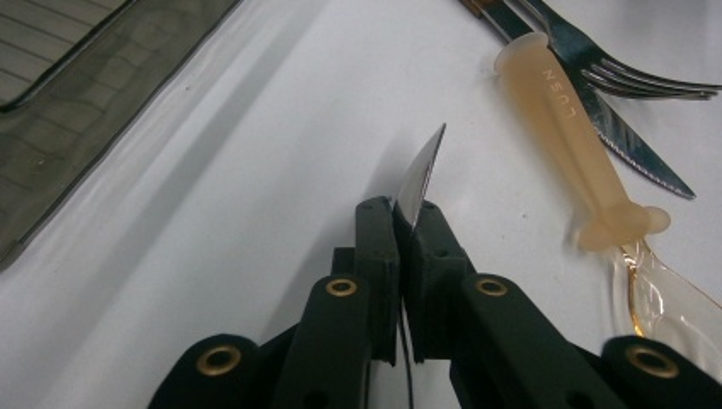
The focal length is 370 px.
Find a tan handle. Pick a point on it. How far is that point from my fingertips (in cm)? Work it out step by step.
Where the fingertips would meet: pixel (392, 229), depth ≈ 11.4 cm
Tan handle: pixel (537, 87), depth ≈ 12.8 cm
Ahead = object depth − fingertip depth = 12.8 − 11.4 = 1.4 cm
Right of the fingertips ≈ 5.2 cm
Down from the fingertips ≈ -4.8 cm
Distance = √(ahead² + right² + down²) = √(1.4² + 5.2² + (-4.8)²) = 7.2 cm
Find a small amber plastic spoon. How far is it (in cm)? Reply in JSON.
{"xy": [675, 314], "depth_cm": 11.3}
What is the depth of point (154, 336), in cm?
9.9
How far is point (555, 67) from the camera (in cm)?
12.9
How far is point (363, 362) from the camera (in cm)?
5.3
